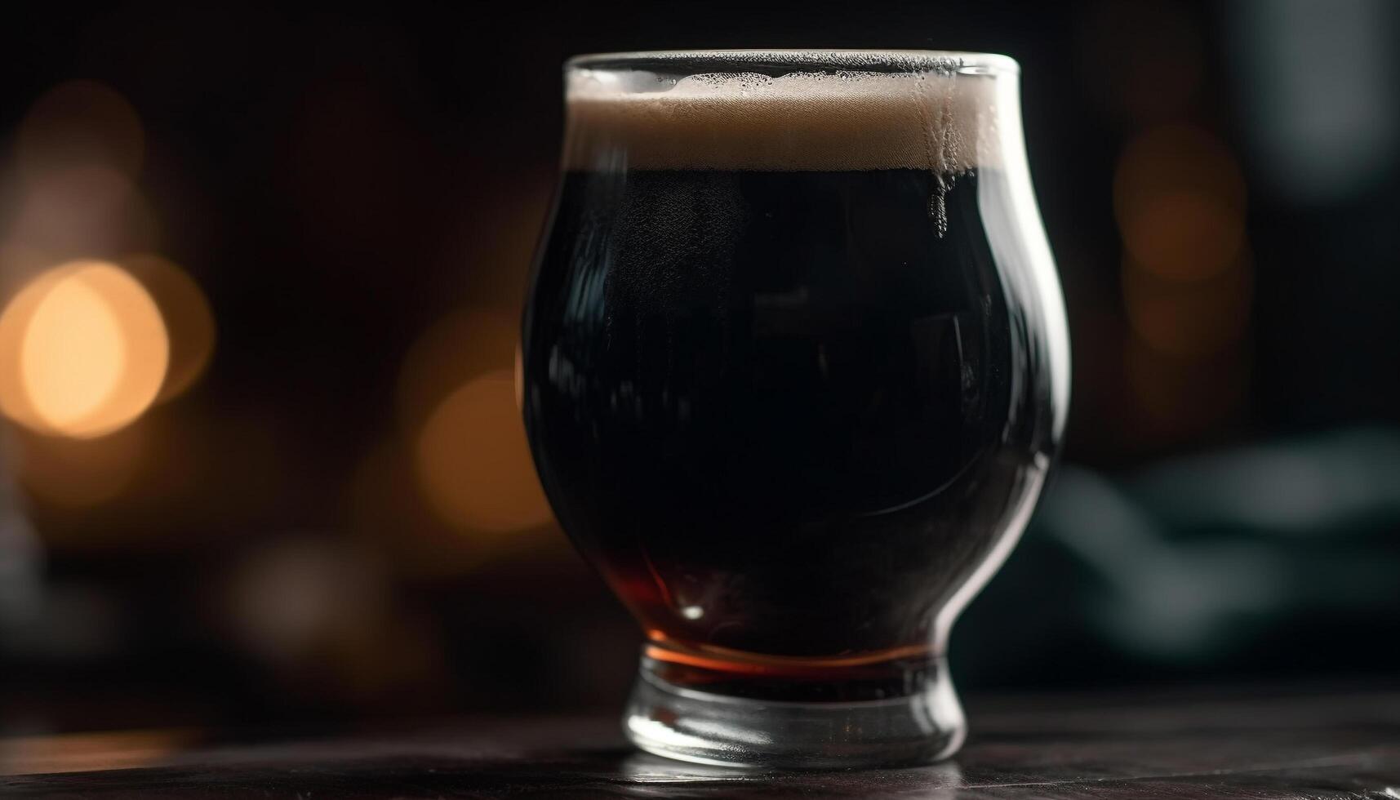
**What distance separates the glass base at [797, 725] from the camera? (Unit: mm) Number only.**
407

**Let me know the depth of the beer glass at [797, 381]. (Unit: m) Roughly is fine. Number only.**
0.39

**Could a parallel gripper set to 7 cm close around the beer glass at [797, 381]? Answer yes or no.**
no

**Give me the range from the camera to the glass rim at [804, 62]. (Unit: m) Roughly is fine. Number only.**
0.40

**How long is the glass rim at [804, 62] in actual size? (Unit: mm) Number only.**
76

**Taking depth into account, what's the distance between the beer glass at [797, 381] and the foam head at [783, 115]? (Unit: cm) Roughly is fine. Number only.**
5

